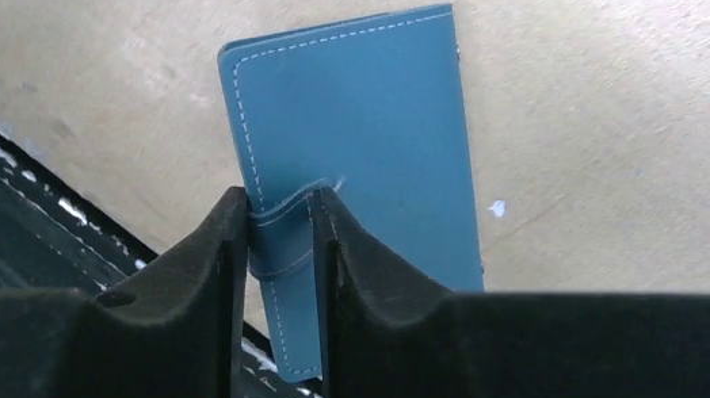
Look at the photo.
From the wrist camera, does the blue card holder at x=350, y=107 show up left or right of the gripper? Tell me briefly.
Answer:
Going by the photo, right.
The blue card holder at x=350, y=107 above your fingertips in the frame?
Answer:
Yes.
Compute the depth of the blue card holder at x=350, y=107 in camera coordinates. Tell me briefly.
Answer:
155 mm or so.
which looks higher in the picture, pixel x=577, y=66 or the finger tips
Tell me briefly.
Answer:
Pixel x=577, y=66 is higher in the picture.
